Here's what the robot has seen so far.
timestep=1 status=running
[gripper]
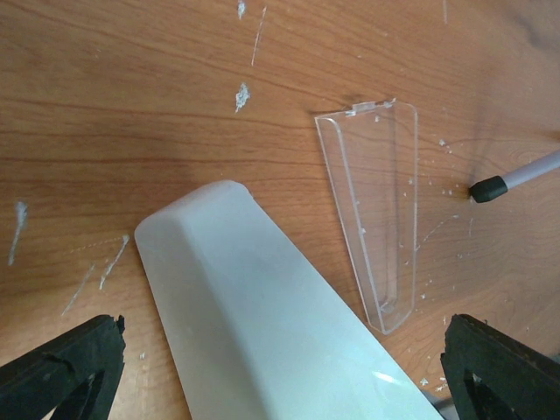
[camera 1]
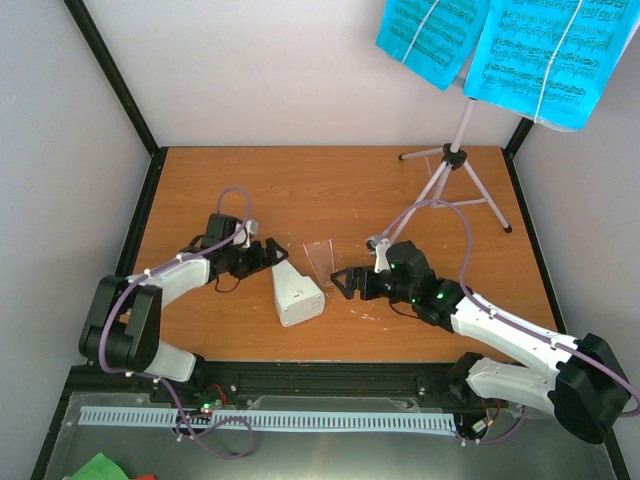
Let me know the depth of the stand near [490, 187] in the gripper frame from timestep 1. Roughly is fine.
About 30 cm.
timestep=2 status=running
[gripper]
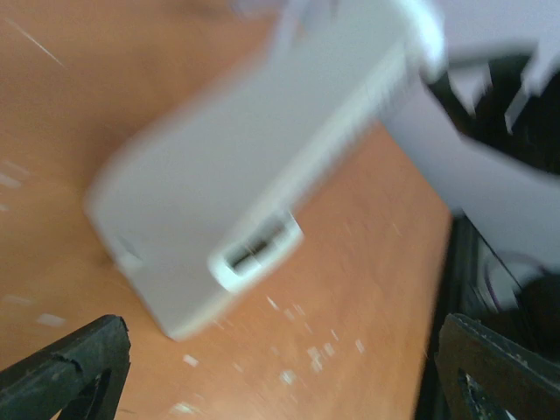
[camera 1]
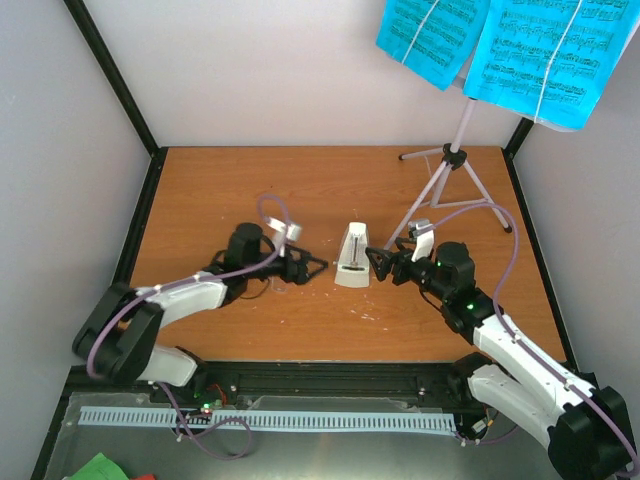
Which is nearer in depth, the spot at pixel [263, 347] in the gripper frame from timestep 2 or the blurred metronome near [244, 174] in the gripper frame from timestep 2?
The blurred metronome near [244, 174] in the gripper frame from timestep 2.
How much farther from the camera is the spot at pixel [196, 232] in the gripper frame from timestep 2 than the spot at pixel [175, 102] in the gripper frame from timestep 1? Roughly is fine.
4 cm.
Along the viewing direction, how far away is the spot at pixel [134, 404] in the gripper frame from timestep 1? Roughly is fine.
About 13 cm.
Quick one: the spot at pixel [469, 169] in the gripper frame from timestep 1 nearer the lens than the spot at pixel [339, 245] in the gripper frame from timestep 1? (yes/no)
No.
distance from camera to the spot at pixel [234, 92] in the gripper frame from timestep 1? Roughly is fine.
About 15 cm.
